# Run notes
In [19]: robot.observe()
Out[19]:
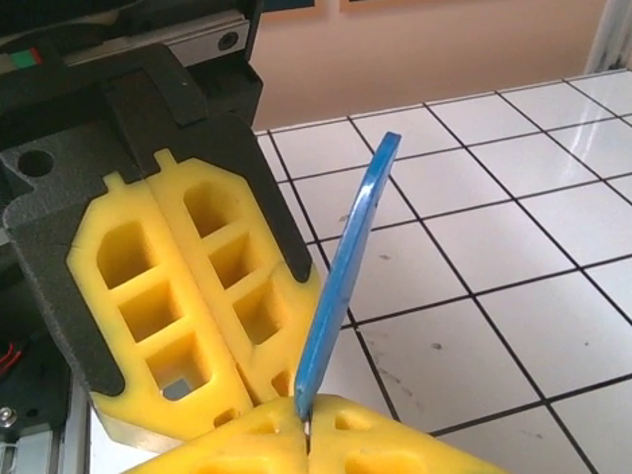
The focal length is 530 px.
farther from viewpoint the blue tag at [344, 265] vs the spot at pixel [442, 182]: the spot at pixel [442, 182]
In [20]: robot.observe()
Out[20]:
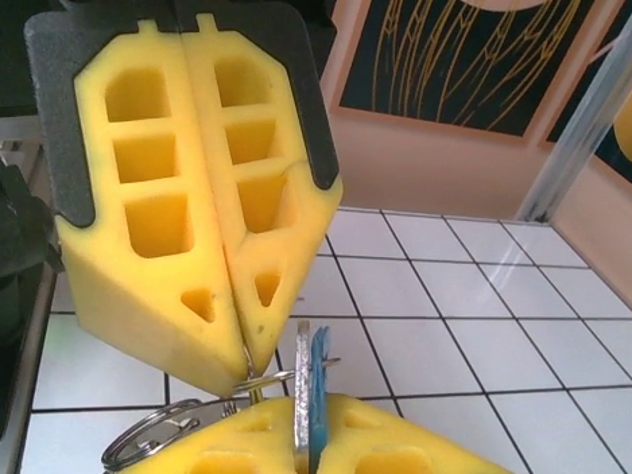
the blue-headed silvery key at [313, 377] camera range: 7.9 cm
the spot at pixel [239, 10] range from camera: 10.2 cm
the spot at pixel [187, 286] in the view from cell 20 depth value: 8.6 cm
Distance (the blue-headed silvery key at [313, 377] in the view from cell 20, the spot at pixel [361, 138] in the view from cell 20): 69.9 cm
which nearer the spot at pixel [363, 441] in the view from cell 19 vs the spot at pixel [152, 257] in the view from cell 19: the spot at pixel [363, 441] in the view from cell 19
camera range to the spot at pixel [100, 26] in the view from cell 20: 9.1 cm
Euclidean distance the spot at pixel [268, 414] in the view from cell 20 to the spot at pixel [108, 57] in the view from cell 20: 6.5 cm
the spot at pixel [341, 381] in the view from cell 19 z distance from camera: 37.5 cm
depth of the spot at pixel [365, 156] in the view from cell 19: 58.7 cm
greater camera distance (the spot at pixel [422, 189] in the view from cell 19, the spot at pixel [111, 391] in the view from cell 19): the spot at pixel [422, 189] in the view from cell 19
